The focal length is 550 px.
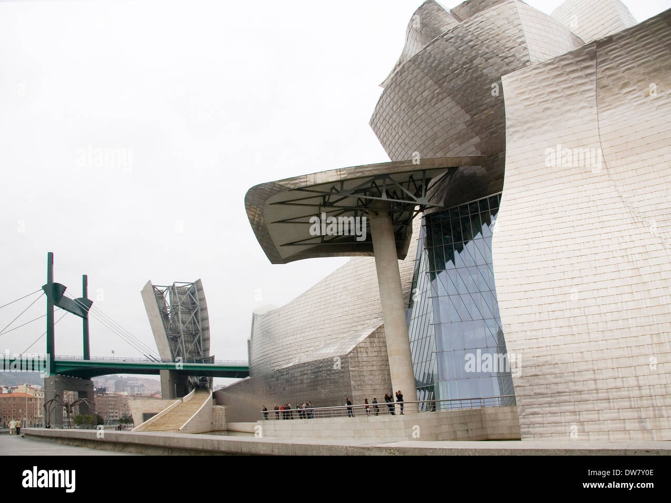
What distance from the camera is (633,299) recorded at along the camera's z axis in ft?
47.8

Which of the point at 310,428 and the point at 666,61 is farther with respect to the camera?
the point at 310,428

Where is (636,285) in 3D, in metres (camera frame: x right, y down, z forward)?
(8.05, 0.91, 14.74)

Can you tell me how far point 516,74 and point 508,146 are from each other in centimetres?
289

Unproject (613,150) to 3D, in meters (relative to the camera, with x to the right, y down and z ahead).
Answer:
(9.00, -3.26, 17.82)

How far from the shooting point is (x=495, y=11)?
22.9 m

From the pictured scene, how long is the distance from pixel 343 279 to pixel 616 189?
60.0 ft

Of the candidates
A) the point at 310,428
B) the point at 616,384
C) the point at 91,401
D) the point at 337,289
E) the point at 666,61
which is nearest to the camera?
the point at 616,384

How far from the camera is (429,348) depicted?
23498 millimetres

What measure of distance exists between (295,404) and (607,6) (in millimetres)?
24592

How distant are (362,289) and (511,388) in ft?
41.0

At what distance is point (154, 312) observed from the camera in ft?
199

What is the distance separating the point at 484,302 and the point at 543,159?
6.39 metres

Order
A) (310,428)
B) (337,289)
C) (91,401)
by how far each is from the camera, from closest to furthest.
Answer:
(310,428) → (337,289) → (91,401)

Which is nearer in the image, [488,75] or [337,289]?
[488,75]

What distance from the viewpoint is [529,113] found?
778 inches

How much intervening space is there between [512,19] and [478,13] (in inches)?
90.3

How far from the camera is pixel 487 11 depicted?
23.1 metres

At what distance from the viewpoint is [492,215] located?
2344 cm

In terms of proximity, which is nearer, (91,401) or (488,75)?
(488,75)

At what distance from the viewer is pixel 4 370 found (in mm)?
58967

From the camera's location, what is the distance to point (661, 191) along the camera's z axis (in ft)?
53.9

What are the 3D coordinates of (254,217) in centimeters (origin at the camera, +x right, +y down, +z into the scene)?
(-323, -135, 2203)
